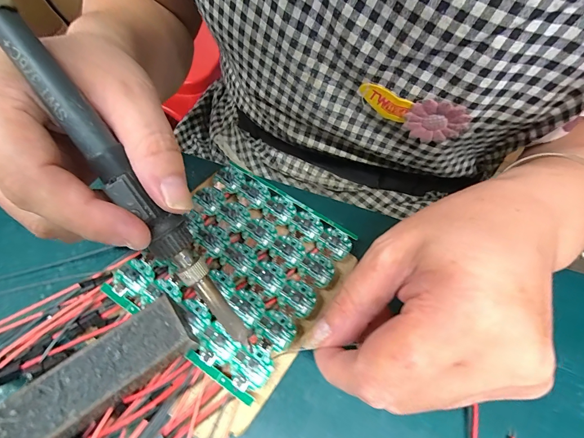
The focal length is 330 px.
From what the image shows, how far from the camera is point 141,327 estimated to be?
167mm

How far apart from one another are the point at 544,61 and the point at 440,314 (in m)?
0.157

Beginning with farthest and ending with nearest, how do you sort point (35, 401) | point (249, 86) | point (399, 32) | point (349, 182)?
point (349, 182), point (249, 86), point (399, 32), point (35, 401)

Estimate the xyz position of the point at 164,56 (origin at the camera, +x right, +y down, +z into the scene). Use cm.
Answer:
(-10.8, -13.8, 28.2)

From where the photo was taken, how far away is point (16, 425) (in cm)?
14.8

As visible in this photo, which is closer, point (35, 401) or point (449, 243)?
point (449, 243)

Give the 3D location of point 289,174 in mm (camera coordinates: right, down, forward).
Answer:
(-2, -44, 327)

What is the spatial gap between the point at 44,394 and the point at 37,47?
5.90 inches

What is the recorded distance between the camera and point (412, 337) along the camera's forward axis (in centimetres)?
11.1

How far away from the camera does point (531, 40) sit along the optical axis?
16.7 centimetres

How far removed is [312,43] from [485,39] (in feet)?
0.323

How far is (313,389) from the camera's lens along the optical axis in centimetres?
18.2

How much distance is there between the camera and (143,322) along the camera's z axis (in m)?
0.168

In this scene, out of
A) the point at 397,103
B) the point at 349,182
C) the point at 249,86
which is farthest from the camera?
the point at 349,182

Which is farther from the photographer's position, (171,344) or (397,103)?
(397,103)

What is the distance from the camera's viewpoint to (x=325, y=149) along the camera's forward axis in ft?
0.945

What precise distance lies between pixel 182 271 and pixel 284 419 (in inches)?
3.87

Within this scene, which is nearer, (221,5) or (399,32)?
(399,32)

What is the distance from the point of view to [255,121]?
1.068 ft

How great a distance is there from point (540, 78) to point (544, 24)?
0.100ft

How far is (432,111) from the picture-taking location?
0.682 feet

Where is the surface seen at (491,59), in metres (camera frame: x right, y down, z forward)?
(0.105, -0.084, 0.175)

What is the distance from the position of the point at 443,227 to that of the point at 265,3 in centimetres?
17.2
